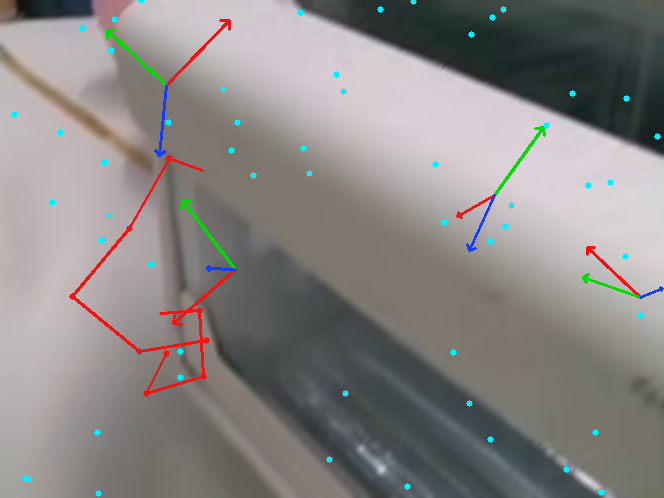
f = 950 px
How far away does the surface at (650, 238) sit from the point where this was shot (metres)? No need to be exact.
~0.09 meters.

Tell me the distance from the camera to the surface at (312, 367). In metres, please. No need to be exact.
~0.28 meters.

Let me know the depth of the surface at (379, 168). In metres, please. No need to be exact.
~0.11 meters.

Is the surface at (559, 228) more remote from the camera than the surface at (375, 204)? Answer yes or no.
No.

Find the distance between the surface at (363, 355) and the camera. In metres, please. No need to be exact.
~0.28 meters.

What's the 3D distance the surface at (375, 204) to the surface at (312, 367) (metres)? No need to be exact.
~0.17 meters.

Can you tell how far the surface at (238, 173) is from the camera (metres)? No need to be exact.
~0.15 meters.

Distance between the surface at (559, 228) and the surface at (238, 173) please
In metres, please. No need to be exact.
~0.07 meters.

